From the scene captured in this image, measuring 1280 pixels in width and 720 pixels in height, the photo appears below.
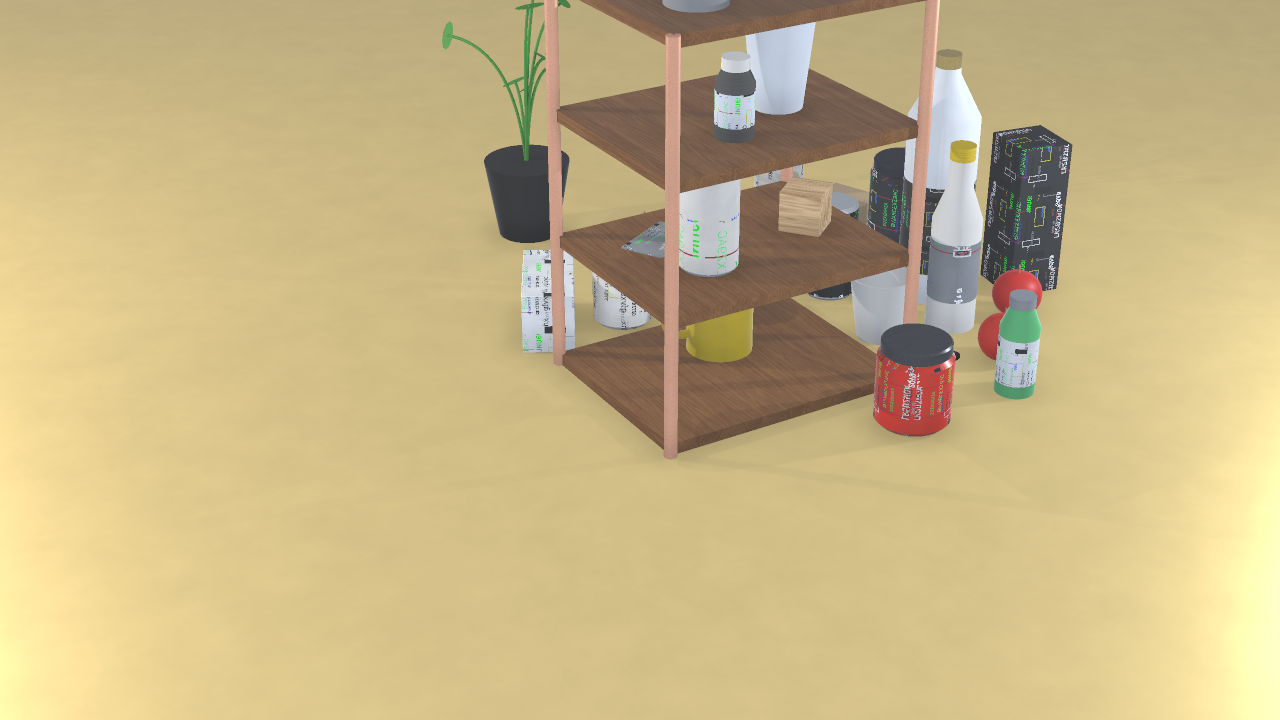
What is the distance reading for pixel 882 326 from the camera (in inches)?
87.23

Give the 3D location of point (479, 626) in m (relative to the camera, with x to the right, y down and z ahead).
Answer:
(-0.148, 0.246, 1.731)

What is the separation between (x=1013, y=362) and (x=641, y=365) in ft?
1.379

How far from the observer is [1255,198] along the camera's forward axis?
2625mm

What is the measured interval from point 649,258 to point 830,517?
0.364m

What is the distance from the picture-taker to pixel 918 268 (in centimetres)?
207.2

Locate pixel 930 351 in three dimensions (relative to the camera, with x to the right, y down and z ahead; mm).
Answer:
(310, -9, 1998)

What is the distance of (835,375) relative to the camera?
213.5cm

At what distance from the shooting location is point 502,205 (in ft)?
8.113

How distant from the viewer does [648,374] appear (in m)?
2.137

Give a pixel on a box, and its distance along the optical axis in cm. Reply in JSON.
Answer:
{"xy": [542, 301], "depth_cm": 218.4}

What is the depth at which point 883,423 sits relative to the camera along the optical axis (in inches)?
80.48

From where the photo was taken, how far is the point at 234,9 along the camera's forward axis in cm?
341.5

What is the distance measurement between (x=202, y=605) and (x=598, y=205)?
1019 mm

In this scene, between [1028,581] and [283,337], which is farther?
[283,337]

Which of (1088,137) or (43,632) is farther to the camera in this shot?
(1088,137)

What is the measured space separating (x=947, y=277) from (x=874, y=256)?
196 mm

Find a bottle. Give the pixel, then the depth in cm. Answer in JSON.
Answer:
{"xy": [955, 247], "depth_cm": 220.4}

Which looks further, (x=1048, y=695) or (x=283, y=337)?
(x=283, y=337)
